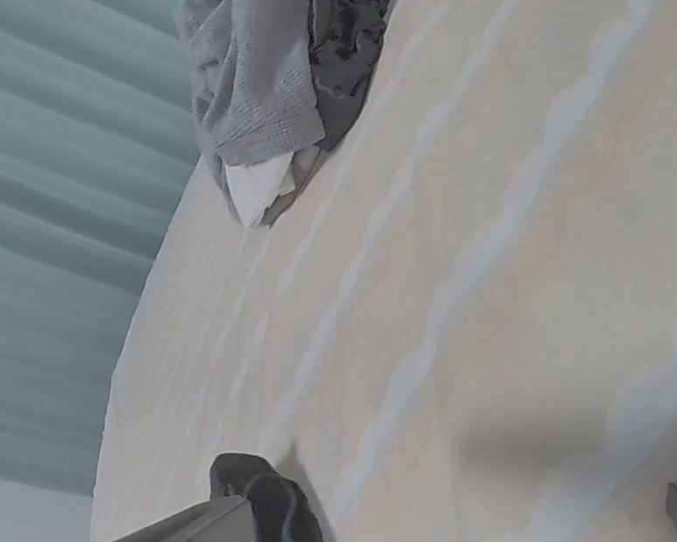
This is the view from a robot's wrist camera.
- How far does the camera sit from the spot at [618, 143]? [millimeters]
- About 110 mm.
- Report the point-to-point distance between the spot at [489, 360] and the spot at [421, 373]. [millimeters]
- Roughly 32 mm in a straight line.
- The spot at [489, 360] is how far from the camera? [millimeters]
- Looks like 130 mm.
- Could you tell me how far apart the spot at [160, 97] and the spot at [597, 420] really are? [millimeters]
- About 1630 mm apart.
